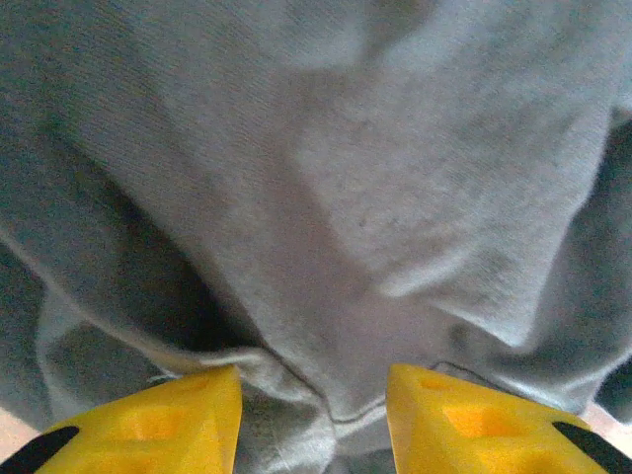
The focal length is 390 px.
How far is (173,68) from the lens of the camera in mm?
67

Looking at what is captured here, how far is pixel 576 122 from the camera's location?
9.4 centimetres

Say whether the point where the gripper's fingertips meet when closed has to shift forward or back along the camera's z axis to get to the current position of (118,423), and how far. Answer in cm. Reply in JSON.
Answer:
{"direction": "back", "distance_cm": 2.7}

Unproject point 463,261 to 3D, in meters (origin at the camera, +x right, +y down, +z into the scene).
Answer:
(0.042, 0.006, 0.107)

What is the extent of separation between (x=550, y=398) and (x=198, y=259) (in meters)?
0.122

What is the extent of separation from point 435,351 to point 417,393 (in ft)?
0.209

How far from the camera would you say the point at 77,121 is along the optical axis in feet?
0.212

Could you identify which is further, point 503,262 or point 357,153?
point 503,262

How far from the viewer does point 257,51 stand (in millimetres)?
70

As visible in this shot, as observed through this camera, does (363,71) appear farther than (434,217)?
No

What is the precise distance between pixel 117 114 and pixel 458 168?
0.246 feet

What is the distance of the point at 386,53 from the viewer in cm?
7.8

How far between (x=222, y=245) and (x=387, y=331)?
0.063 metres

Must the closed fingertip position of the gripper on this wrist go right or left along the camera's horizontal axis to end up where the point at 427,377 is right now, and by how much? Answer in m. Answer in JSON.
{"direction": "right", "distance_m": 0.024}

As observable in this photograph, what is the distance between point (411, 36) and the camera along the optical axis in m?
0.079

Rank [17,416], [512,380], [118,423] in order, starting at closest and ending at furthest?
[118,423]
[17,416]
[512,380]

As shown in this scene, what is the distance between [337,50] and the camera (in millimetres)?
75

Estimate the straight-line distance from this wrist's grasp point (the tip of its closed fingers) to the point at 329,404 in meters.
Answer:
0.024

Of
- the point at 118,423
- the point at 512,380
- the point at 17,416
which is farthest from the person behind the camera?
the point at 512,380

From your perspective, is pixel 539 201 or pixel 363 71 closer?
pixel 363 71

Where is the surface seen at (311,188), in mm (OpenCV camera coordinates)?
(0, -11, 86)

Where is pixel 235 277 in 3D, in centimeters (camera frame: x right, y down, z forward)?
(-1.6, 0.9, 8.5)

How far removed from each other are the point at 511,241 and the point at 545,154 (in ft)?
0.078

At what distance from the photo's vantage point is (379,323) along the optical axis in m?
0.116

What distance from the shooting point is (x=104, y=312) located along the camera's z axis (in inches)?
2.77

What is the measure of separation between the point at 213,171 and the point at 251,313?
0.034 metres

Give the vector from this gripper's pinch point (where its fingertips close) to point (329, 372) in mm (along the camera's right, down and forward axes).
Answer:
(4, 2, 14)
